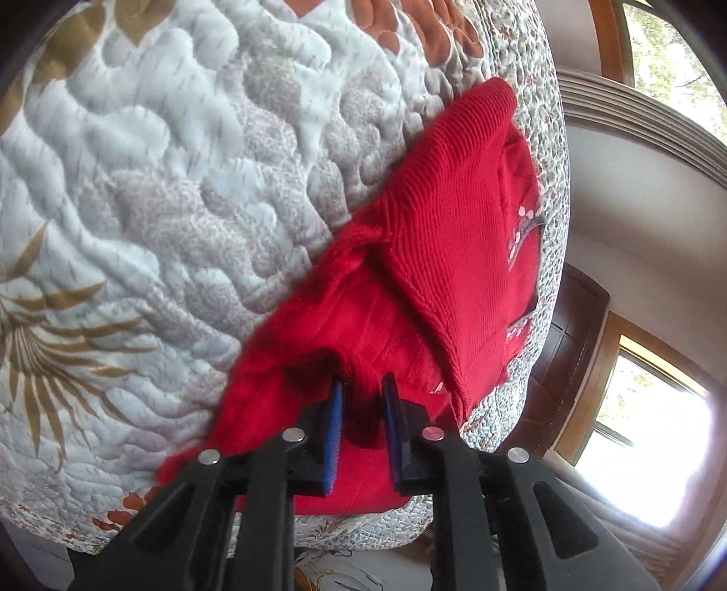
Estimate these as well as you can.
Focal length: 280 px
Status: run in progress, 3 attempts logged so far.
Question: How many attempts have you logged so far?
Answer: 3 attempts

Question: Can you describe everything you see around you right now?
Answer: A red knitted garment lies partly folded on a bed covered with a pale quilted bedspread that has gold and rust-coloured leaf patterns. My dark gripper fingers are at the garment's near end. Beyond the bed there are light walls and bright windows with wooden frames.

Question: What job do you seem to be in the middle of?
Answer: Folding a piece of clothing on a bed.

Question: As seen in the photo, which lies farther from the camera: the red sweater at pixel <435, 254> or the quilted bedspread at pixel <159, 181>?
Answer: The red sweater

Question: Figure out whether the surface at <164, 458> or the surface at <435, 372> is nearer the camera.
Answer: The surface at <164, 458>

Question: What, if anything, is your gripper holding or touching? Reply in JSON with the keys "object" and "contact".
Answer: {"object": "red knitted garment", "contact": true}

